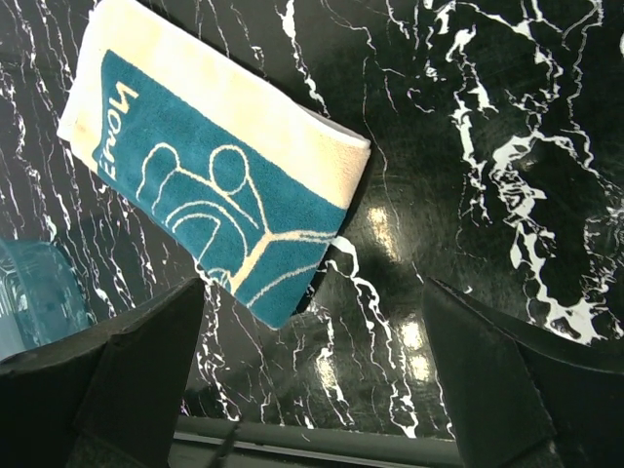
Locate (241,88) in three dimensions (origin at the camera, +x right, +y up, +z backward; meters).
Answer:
(-0.062, 0.125, -0.317)

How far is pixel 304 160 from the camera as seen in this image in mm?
295

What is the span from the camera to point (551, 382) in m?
0.069

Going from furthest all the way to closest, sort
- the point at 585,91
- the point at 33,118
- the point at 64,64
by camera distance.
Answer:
the point at 33,118 → the point at 64,64 → the point at 585,91

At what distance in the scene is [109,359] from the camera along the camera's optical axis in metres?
0.082

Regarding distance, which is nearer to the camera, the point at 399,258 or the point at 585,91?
the point at 585,91

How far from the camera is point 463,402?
0.359 ft

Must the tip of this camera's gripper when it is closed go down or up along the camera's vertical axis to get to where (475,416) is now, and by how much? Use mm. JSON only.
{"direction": "down", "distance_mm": 28}

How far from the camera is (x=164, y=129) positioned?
0.357m

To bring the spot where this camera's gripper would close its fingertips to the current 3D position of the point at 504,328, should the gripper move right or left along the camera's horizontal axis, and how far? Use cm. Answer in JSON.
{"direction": "right", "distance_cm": 4.9}

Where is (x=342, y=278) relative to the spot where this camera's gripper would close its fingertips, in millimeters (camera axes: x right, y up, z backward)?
(24, -15, -174)

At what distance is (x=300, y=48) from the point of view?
301mm

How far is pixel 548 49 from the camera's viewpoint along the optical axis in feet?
0.723

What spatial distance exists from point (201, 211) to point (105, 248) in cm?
22.7

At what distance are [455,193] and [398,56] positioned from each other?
0.340ft

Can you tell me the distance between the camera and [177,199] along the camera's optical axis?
1.193 ft

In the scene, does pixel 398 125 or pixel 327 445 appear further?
pixel 327 445

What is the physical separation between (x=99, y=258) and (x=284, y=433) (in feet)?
1.093

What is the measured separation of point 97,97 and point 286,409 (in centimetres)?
37.6

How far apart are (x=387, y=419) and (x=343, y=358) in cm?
6.4

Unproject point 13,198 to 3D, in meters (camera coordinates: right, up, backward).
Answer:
(-0.489, 0.064, -0.609)

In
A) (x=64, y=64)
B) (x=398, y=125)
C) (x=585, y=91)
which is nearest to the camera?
(x=585, y=91)

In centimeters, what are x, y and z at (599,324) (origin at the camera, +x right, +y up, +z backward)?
(17.6, -5.3, -23.5)

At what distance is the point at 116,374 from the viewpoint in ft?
0.279

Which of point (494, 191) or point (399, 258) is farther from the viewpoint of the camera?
point (399, 258)

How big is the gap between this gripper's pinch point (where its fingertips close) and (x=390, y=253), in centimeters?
15.9

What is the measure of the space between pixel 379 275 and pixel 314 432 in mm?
185
